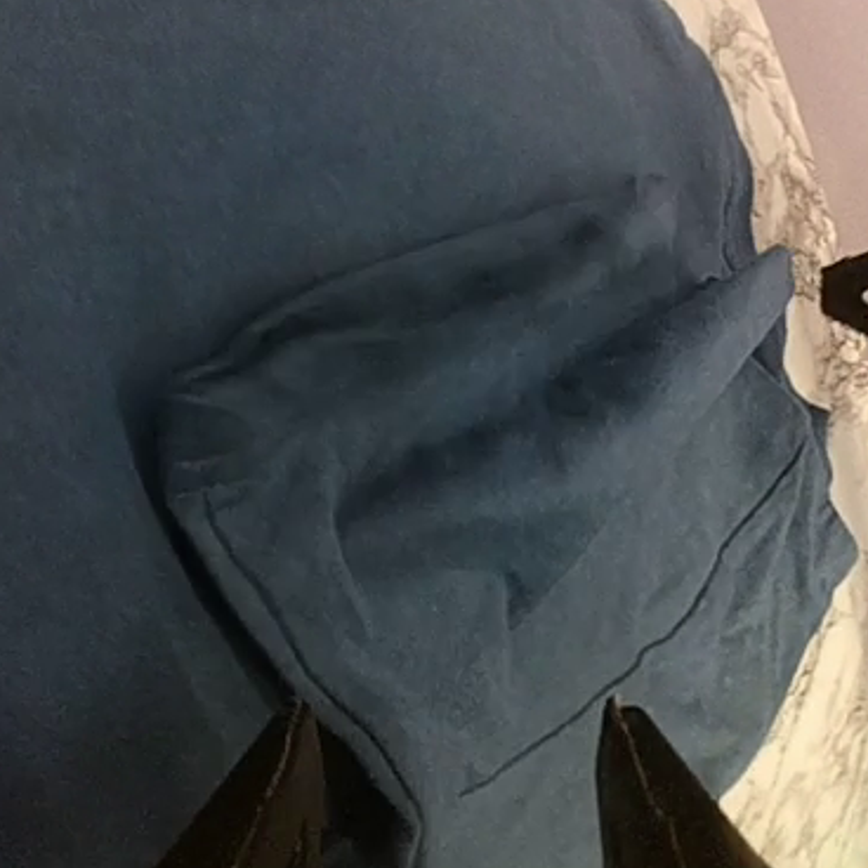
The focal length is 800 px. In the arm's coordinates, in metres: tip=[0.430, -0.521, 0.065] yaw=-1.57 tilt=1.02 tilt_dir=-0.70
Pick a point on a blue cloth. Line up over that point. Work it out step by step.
Blue cloth: pixel (83, 57)
Spot straight below the gripper: (266, 699)
Offset right in the image ≈ -0.043 m
Offset up in the image ≈ 0.108 m
Image right, in the arm's axes = (cos(yaw), sin(yaw)) = (cos(-1.57), sin(-1.57)) = (0.001, -1.000)
Image up, in the arm's axes = (-sin(yaw), cos(yaw)) = (1.000, 0.001)
Move = offset right · image right + offset up · image up = -0.043 · (0.001, -1.000) + 0.108 · (1.000, 0.001) = (0.108, 0.043) m
New position = tip + move = (0.430, -0.521) + (0.108, 0.043) = (0.538, -0.478) m
Length of the move = √(0.108² + 0.043²) = 0.116 m
Lined up to begin with (within 0.02 m)? 0.116 ≥ 0.02, so no
